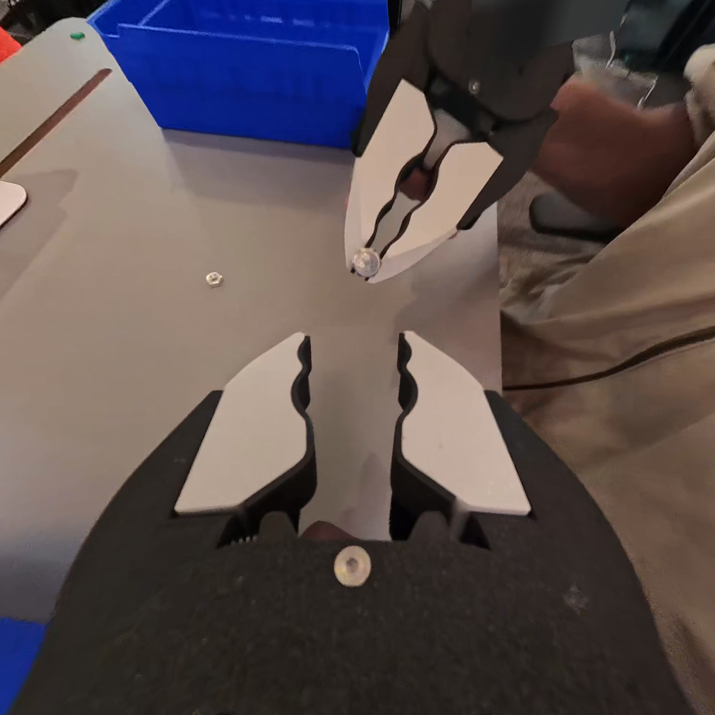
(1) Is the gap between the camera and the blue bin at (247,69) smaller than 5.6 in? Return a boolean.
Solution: False
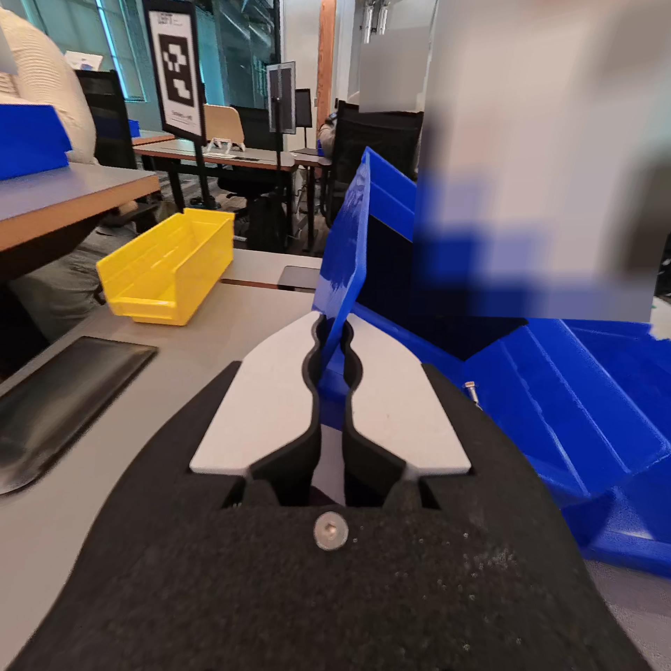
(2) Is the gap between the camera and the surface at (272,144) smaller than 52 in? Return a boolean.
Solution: False
